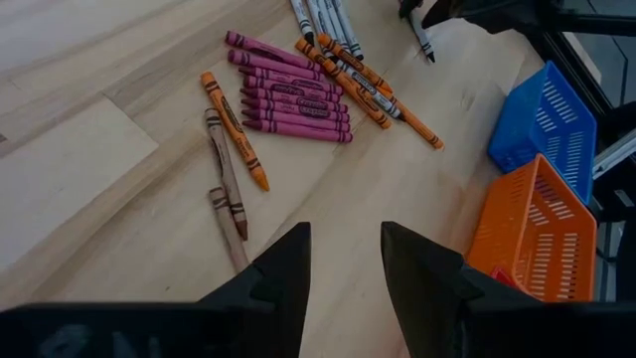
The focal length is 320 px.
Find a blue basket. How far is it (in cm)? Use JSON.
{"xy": [547, 124], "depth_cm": 44.2}
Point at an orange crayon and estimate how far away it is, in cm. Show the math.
Pixel: (361, 94)
Opposite edges: (300, 40), (390, 123)
Span in the image = sqrt((390 - 300)**2 + (123 - 40)**2) = 122 px
True span ~ 10.9 cm
Distance from the camera = focal length * true span / span in the image = 320 * 10.9 / 122 = 28.6 cm
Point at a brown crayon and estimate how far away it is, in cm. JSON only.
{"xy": [217, 193], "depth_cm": 20.8}
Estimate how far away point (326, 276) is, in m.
0.236
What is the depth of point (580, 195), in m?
0.359
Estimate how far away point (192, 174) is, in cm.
20.7
